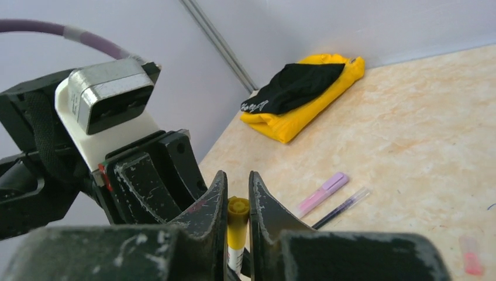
With the gripper as reference, the pink cap @ [338, 181] sits to the right.
Along where the gripper points, the separation between its tips and the pink cap @ [338, 181] is 0.151 m.
